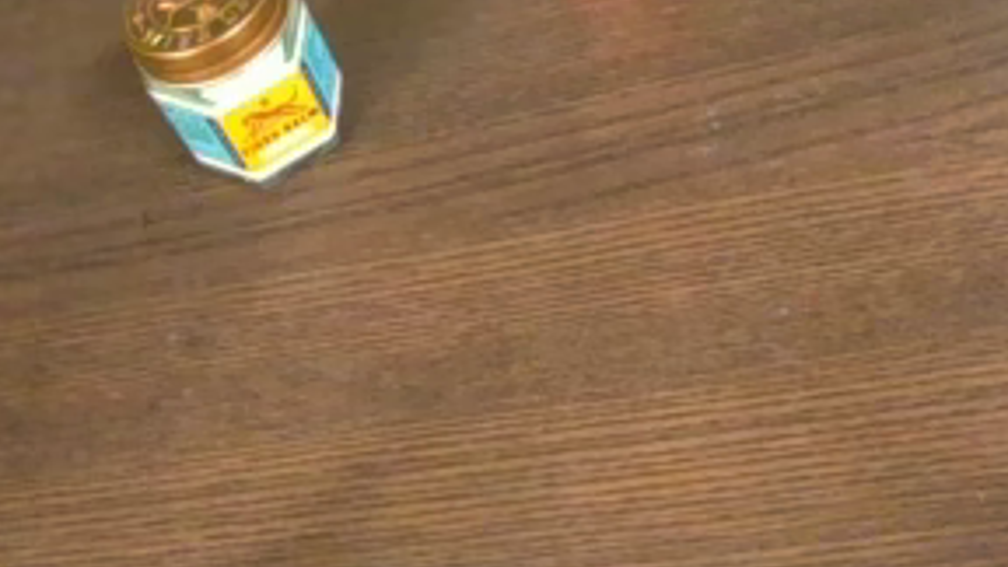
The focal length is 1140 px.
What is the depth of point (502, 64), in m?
0.30
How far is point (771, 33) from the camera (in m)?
0.28
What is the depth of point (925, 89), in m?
0.26
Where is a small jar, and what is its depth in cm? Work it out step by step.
Location: (222, 36)
Edge pixels: (158, 106), (311, 14)
Size in pixels = sqrt((311 - 158)^2 + (106 - 14)^2) = 179 px
True size: about 4.3 cm
Distance = focal length * true size / size in pixels = 1140 * 4.3 / 179 = 27.4 cm
